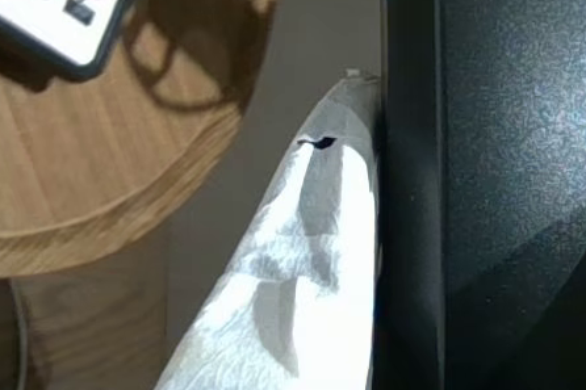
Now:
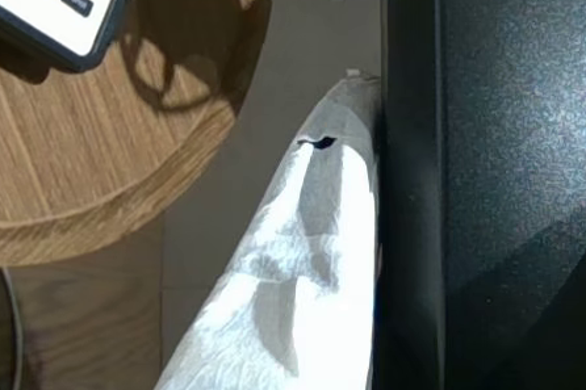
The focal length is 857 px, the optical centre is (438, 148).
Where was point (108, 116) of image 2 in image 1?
[111, 124]
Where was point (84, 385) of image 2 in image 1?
[87, 388]
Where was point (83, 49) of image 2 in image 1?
[85, 58]
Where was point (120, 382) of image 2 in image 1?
[123, 386]
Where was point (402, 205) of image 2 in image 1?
on the gripper
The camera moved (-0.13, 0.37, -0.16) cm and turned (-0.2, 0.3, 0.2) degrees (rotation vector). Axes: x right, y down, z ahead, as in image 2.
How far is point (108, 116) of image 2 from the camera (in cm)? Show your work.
In image 1: (111, 124)
Lens distortion: small
Without the rotation = (111, 124) rotated by (0.2, -0.3, -0.2) degrees = (106, 122)
Shift in y = 122 - 116 = 6 px, too small to triangulate
Depth by eye ≈ 41.1 cm
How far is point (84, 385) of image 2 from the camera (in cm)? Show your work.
In image 1: (87, 388)
Lens distortion: small
Without the rotation = (87, 388) rotated by (0.2, -0.3, -0.2) degrees = (83, 387)
Shift in y = 387 - 385 = 2 px, too small to triangulate
Depth by eye ≈ 120.1 cm
